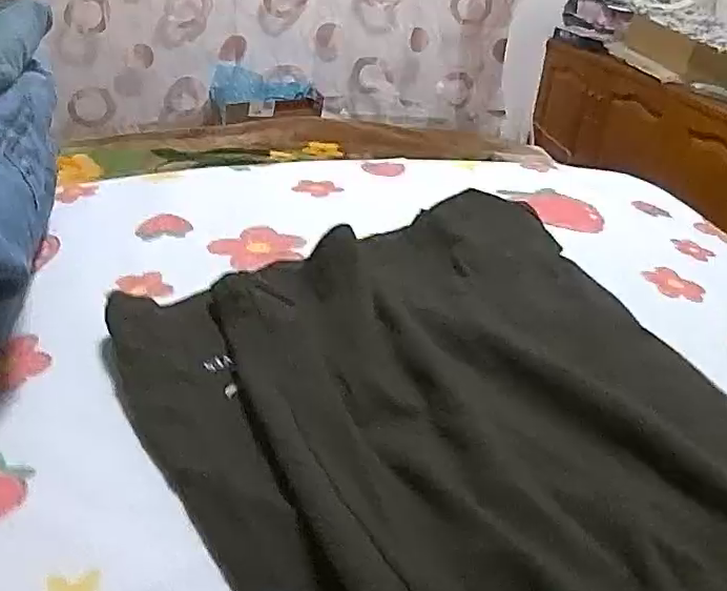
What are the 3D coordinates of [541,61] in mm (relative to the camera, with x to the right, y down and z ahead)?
(657, -944, 2367)

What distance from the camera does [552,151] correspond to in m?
2.339

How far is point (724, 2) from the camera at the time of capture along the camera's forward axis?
1.873m

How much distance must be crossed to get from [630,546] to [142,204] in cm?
36.0

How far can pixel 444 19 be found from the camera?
7.183ft

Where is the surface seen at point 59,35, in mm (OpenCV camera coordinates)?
(-996, -911, 1865)

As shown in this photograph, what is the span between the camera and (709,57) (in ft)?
5.557

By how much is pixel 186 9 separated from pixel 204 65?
0.211 metres

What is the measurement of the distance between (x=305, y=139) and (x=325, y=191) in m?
1.096

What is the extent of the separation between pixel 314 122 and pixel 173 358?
4.697 feet

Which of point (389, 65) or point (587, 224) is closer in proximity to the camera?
point (587, 224)

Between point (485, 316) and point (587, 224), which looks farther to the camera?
point (587, 224)

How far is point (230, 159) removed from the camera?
52.77 inches

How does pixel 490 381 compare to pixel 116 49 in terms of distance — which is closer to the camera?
pixel 490 381

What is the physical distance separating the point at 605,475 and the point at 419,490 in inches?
2.78

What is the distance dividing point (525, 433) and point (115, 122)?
215.0cm

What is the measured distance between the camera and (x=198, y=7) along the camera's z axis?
6.453ft

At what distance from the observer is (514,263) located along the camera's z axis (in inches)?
13.40

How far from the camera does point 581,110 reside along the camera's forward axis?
7.074 ft

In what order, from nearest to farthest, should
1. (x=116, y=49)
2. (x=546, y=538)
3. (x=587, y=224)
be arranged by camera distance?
1. (x=546, y=538)
2. (x=587, y=224)
3. (x=116, y=49)

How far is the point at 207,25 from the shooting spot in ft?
6.582

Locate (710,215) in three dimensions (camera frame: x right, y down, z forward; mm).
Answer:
(931, -265, 1598)

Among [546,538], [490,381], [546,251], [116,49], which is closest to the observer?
[546,538]
